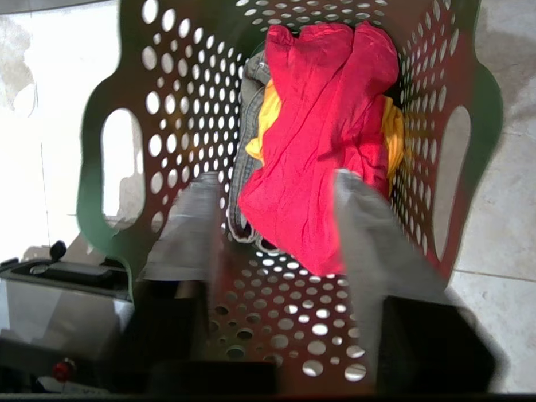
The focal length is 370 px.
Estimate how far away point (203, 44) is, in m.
0.43
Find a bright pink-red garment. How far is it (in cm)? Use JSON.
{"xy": [332, 65], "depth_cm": 42.7}
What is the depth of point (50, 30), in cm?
68.4
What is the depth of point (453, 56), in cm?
26.6
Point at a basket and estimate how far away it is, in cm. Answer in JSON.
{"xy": [192, 30], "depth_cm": 39.6}
